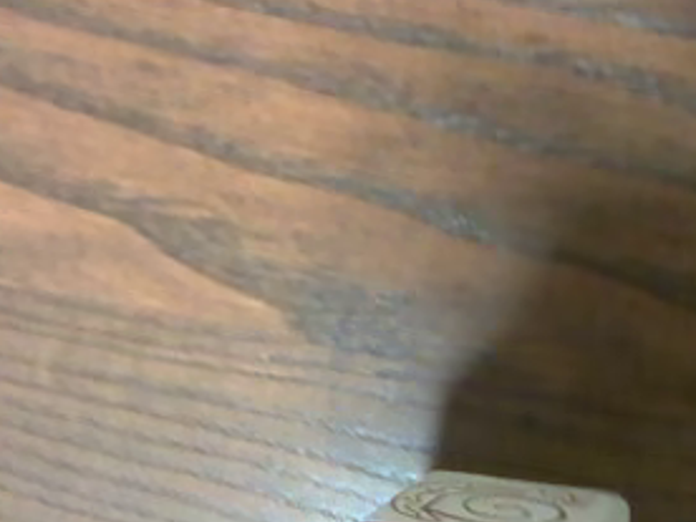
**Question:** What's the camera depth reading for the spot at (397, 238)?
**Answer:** Around 124 millimetres.

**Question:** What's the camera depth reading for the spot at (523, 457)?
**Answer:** Around 115 millimetres.

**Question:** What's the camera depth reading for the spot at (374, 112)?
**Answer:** Around 127 millimetres.

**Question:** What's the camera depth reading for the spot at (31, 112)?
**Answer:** Around 150 millimetres.

